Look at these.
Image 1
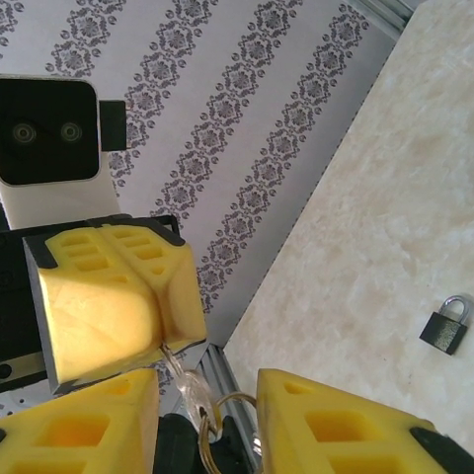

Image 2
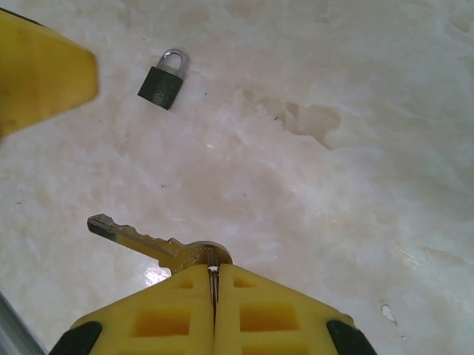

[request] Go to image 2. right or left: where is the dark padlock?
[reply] left
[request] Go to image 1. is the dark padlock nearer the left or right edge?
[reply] right
